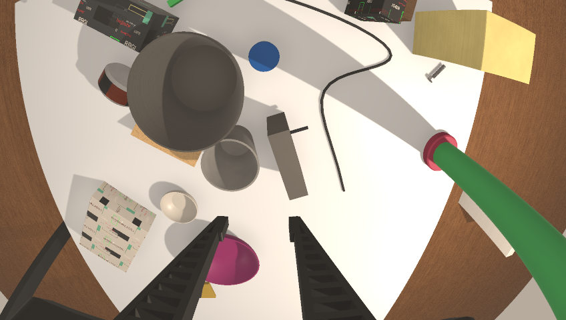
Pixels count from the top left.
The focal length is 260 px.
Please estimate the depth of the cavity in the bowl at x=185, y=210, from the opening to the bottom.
0.025 m.
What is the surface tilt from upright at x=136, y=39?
90 deg.
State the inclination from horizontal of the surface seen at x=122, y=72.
90 deg.
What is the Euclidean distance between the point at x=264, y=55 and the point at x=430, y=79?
0.324 m.
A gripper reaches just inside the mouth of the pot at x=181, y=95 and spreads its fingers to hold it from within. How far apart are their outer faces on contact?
0.154 m.
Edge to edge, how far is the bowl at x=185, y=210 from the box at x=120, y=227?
0.043 m.
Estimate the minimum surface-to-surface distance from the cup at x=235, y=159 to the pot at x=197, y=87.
0.008 m.
